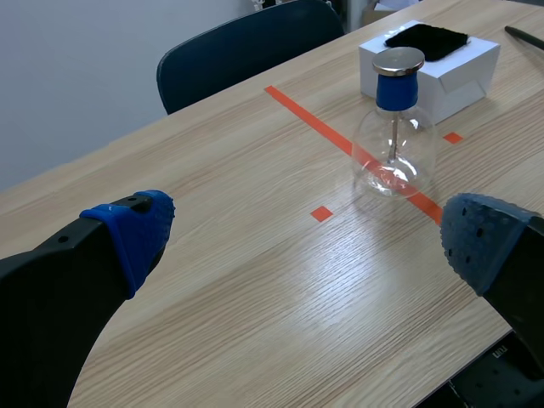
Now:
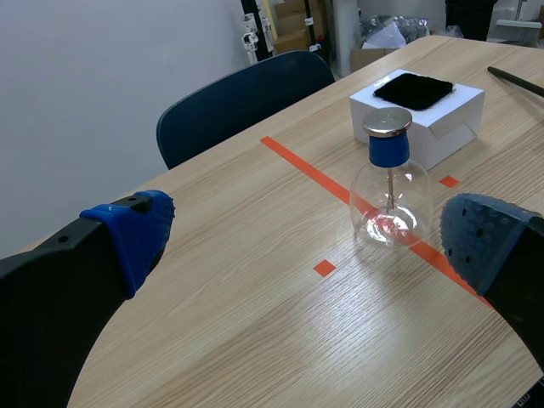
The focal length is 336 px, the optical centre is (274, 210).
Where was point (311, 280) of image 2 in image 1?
[308, 224]
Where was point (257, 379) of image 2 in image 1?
[249, 312]
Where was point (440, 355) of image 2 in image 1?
[429, 297]
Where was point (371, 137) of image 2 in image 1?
[380, 76]
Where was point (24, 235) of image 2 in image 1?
[18, 182]
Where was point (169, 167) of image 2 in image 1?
[168, 112]
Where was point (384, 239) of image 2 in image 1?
[383, 189]
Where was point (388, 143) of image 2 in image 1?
[397, 83]
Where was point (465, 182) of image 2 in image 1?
[469, 139]
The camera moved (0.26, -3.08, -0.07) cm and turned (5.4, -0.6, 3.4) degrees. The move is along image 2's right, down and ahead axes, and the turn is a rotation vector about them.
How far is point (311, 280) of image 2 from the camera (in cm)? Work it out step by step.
In image 1: (308, 224)
Lens distortion: small
Without the rotation = (308, 224) rotated by (-5.4, 0.6, -3.4) degrees = (314, 254)
Parallax in y = 254 − 280 = -26 px
Pixels from centre = 254 − 210 = 44 px
Depth = (focal length × move down − pixels from centre × move ahead) / parallax = (336 × (-3.08) − 44 × (-0.07)) / (-26) = (-1034.88 − (-3.08)) / (-26) = -1031.8 / (-26) = 39.7 cm
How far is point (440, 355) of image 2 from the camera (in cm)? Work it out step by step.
In image 1: (429, 297)
Lens distortion: small
Without the rotation = (429, 297) rotated by (-5.4, 0.6, -3.4) degrees = (444, 322)
Parallax in y = 322 − 355 = -33 px
Pixels from centre = 322 − 210 = 112 px
Depth = (focal length × move down − pixels from centre × move ahead) / parallax = (336 × (-3.08) − 112 × (-0.07)) / (-33) = (-1034.88 − (-7.84)) / (-33) = -1027.04 / (-33) = 31.1 cm
